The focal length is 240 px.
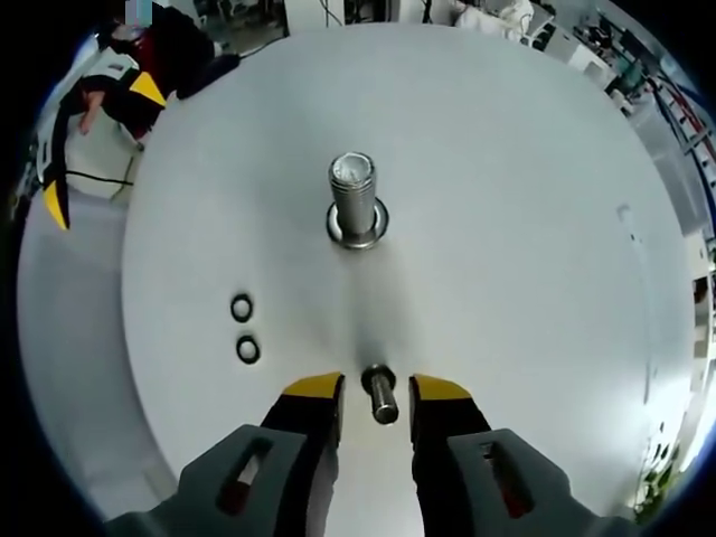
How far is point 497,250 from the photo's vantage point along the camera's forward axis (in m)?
0.151

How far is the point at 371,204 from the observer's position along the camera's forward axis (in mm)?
106

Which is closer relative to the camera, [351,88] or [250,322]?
[250,322]

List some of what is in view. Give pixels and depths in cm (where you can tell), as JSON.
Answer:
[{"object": "small silver upright bolt", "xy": [380, 396]}, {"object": "large steel upright bolt", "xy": [356, 196], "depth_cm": 9.3}, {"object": "white table", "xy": [503, 224], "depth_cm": 15.5}]

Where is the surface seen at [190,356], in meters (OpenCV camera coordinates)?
(-0.131, 0.061, 0.134)

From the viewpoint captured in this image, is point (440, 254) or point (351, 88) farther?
point (351, 88)

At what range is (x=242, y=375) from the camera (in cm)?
13.3

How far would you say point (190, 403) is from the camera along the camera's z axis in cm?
12.7

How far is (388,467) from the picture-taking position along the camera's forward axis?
12.1 cm

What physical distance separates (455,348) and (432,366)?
1.9cm

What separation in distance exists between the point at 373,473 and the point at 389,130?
0.261m

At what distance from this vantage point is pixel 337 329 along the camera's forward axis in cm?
14.0

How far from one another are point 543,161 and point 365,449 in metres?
0.293

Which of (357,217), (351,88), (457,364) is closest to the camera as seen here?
(357,217)

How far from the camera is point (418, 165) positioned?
6.45 inches

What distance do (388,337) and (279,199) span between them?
12.1 cm

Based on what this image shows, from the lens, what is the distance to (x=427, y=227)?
0.503 feet

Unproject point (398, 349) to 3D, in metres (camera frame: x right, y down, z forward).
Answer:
(0.020, 0.045, 0.138)
